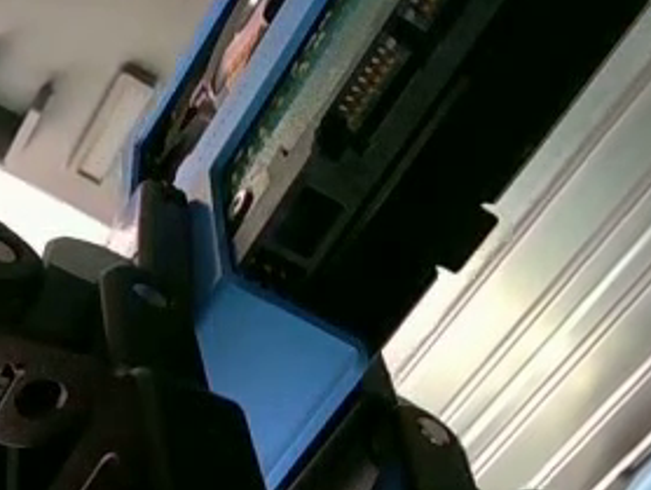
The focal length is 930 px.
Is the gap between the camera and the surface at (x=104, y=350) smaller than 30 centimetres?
Yes
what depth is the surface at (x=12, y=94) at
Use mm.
The surface at (x=12, y=94) sits about 425 millimetres away.
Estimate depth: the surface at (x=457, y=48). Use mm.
124 millimetres, roughly.
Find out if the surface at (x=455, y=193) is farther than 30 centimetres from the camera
No
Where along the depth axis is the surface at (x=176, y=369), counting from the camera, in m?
Roughly 0.104 metres from the viewpoint.
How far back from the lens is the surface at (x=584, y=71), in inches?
It's 5.0 inches away.
